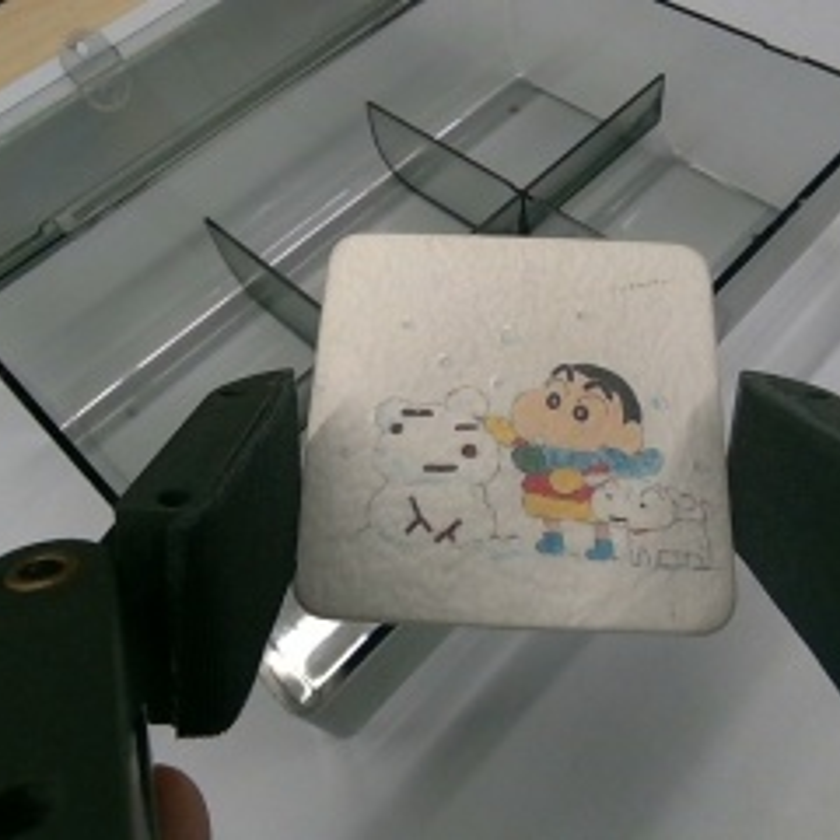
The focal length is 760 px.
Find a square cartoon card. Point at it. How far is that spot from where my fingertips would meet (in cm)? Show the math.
Where the fingertips would meet: at (527, 470), depth ≈ 11.4 cm
Square cartoon card: at (516, 505), depth ≈ 9.1 cm
Forward = object depth - fingertip depth = 9.1 - 11.4 = -2.3 cm
Right of the fingertips ≈ -0.3 cm
Down from the fingertips ≈ 0.3 cm
Distance = sqrt(forward^2 + right^2 + down^2) = sqrt((-2.3)^2 + (-0.3)^2 + 0.3^2) = 2.3 cm
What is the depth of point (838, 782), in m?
0.14
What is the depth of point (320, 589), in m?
0.09
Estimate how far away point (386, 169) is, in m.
0.24
